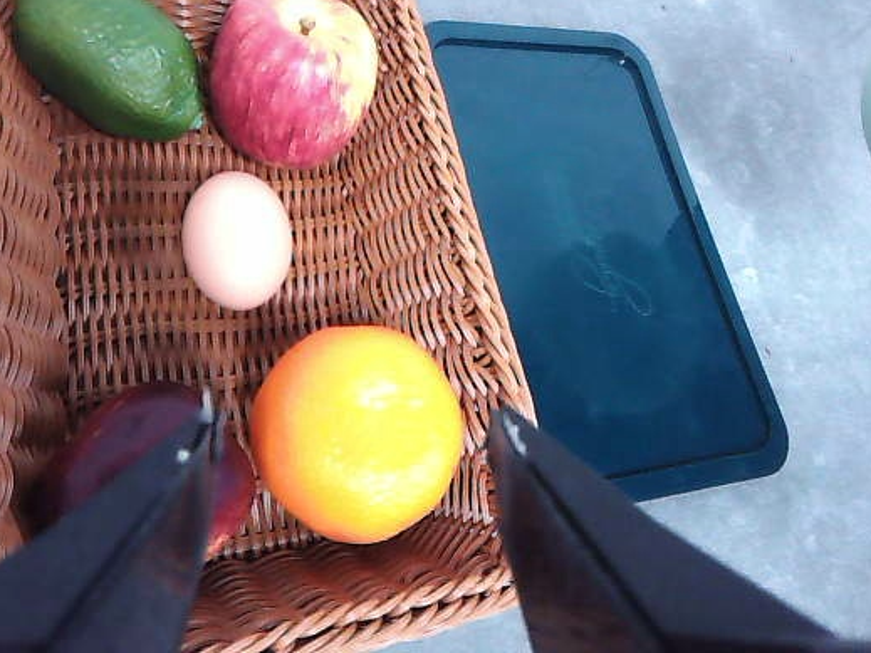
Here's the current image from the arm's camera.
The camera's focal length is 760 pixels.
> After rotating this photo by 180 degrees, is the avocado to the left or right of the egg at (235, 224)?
right
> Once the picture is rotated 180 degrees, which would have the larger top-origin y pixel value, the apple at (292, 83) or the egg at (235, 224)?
the apple
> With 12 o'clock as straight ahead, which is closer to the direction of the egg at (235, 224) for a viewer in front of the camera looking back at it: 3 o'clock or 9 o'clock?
3 o'clock
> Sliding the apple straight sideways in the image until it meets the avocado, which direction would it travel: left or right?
left
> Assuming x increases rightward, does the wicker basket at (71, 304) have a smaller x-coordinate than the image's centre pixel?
yes
